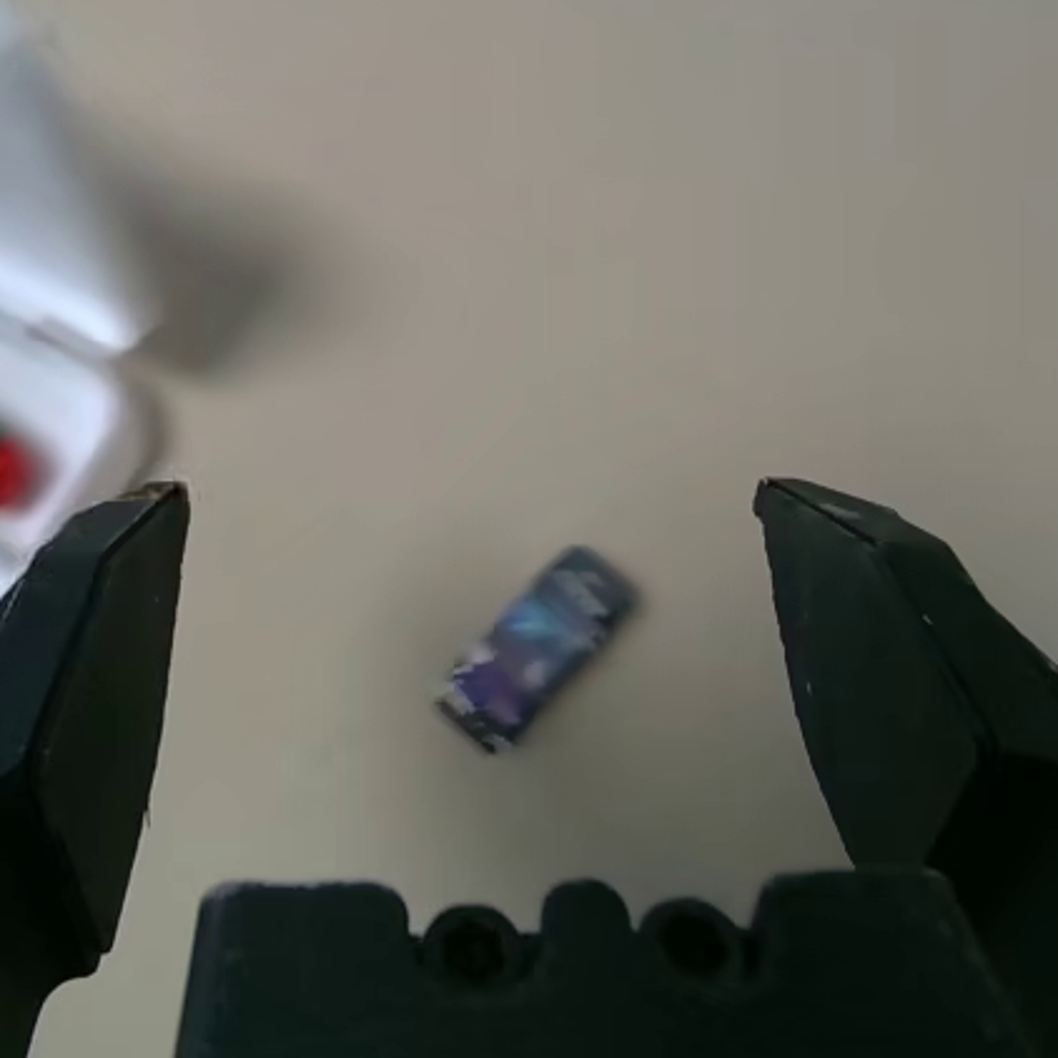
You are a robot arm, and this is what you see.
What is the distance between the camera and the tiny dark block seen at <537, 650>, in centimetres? 18.7 cm.
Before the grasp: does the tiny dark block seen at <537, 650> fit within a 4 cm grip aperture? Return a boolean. true
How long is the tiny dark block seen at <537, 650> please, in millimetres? 43 mm.
